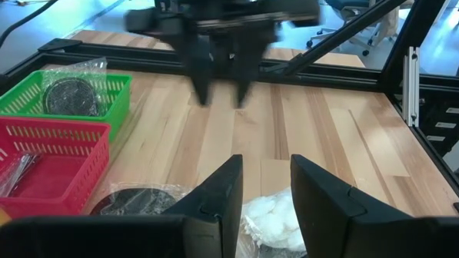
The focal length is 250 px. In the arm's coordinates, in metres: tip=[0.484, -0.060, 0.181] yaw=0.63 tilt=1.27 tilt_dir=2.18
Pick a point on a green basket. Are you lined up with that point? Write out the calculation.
Green basket: at (21, 101)
Going straight down, the gripper lands: below the image
Error right in the image ≈ -0.331 m
Error up in the image ≈ 0.227 m
Image right, in the arm's axes = (cos(yaw), sin(yaw)) = (cos(0.63), sin(0.63)) = (0.808, 0.589)
Image up, in the arm's axes = (-sin(yaw), cos(yaw)) = (-0.589, 0.808)
Move = error right × image right + error up × image up = -0.331 × (0.808, 0.589) + 0.227 × (-0.589, 0.808) = (-0.401, -0.012) m
Target = tip + move = (0.484, -0.060) + (-0.401, -0.012) = (0.083, -0.072) m
Distance to move = √((-0.401)² + (-0.012)²) = 0.401 m
Lined up (within 0.02 m)? 0.401 ≥ 0.02, so no
